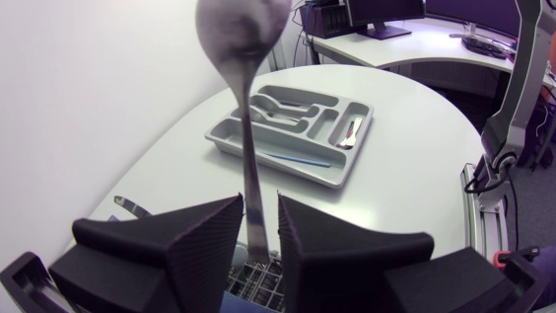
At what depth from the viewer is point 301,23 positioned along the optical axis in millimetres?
1365

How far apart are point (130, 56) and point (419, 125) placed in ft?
2.885

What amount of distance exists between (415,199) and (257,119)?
450 mm

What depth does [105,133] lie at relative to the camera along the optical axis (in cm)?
52.9

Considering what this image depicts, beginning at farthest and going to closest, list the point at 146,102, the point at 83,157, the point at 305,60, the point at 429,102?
the point at 305,60
the point at 146,102
the point at 429,102
the point at 83,157

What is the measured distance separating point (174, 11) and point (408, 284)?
3.023ft

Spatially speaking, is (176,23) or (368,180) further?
(176,23)

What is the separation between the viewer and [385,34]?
3.587 ft

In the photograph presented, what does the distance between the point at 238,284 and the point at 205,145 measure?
46.2 centimetres

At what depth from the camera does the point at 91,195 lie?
0.497 metres

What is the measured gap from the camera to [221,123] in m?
0.578

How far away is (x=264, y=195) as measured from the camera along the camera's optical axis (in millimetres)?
453

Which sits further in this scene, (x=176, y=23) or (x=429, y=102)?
(x=176, y=23)

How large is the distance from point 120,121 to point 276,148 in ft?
1.636

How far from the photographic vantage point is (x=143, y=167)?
597 mm

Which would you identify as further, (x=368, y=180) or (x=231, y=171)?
(x=231, y=171)

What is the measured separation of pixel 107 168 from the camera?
0.551 meters

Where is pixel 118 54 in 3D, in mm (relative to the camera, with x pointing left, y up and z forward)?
(490, 303, 505)

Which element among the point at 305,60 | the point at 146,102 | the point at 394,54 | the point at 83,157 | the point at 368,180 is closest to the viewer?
the point at 368,180

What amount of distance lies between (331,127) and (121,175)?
65.2 centimetres

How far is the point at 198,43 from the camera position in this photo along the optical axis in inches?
31.12

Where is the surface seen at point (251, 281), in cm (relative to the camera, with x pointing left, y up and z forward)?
(2.8, -14.0, 22.0)

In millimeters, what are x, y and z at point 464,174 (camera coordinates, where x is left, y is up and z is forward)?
(-386, -45, 342)
